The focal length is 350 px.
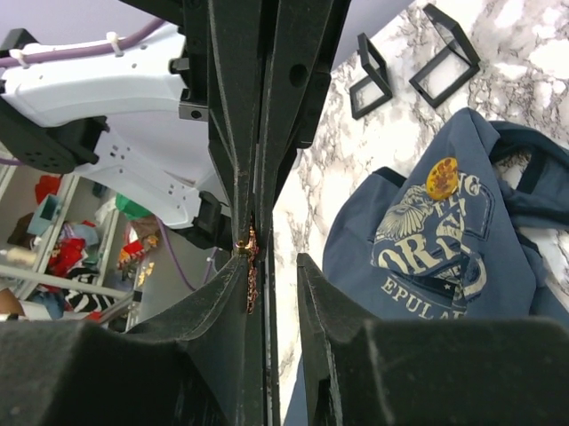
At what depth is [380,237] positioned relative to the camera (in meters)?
0.380

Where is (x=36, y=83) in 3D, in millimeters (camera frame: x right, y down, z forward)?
(-223, -116, 306)

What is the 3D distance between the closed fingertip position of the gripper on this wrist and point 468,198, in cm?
23.0

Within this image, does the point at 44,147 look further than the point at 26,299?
No

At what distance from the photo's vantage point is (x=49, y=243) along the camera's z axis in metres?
1.957

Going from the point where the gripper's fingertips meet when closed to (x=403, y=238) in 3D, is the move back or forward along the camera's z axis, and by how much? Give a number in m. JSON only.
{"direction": "forward", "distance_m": 0.204}

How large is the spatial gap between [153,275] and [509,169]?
0.874 m

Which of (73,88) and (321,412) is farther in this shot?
(73,88)

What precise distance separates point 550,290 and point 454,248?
0.281 feet

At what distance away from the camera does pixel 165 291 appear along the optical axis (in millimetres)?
870

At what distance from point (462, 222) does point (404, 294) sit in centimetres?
13.0

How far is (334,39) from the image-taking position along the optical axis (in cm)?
16.9

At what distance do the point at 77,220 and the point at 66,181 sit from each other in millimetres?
292

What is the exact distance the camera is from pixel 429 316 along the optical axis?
0.368m

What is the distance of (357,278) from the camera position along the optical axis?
1.486ft

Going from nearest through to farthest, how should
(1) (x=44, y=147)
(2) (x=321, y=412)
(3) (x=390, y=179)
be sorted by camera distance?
1. (2) (x=321, y=412)
2. (1) (x=44, y=147)
3. (3) (x=390, y=179)

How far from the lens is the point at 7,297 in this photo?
0.978m

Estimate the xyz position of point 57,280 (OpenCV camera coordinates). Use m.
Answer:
(-1.255, 0.357, 1.888)

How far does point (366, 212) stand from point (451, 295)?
0.152 meters

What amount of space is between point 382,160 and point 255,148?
38.1cm

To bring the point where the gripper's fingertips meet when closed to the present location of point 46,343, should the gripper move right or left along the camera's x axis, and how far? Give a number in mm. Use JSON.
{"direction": "left", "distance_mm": 17}

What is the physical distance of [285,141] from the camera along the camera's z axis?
150 mm

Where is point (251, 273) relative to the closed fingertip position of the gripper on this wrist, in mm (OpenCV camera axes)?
(-9, 5, -4)

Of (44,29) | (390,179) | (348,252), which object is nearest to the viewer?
(390,179)

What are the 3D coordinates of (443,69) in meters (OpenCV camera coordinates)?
(0.213, -0.198, 0.471)

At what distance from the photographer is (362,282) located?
0.447 metres

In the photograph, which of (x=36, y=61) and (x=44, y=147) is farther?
(x=44, y=147)
